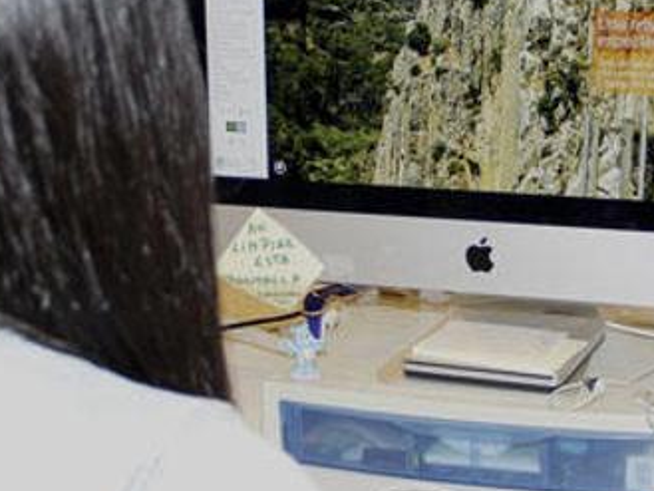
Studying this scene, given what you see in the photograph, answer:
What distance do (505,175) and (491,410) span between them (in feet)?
0.70

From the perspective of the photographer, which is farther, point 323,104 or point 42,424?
point 323,104

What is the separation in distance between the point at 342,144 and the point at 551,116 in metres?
0.20

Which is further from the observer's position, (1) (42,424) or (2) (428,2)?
(2) (428,2)

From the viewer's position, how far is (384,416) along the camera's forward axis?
147 cm

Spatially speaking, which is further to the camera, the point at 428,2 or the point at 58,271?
the point at 428,2

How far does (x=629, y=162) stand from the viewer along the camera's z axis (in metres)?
1.46

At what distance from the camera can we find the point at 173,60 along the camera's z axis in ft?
2.51

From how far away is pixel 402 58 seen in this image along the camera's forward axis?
1.52 meters

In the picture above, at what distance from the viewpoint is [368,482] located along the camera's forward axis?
1.48 metres

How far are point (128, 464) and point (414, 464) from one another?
816 millimetres

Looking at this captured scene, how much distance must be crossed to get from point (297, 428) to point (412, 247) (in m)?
0.19

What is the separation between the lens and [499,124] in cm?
150

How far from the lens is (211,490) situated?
0.68 m

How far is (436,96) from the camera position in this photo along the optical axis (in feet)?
4.99

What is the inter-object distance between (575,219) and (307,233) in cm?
26

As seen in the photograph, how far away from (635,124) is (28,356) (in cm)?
84

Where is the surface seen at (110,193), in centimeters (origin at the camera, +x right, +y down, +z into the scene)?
(-9, -2, 75)

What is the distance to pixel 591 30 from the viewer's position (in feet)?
4.78

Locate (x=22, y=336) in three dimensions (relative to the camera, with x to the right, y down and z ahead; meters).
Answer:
(-0.13, 0.04, 0.74)

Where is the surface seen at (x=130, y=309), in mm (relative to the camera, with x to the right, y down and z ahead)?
(-86, 28, 762)
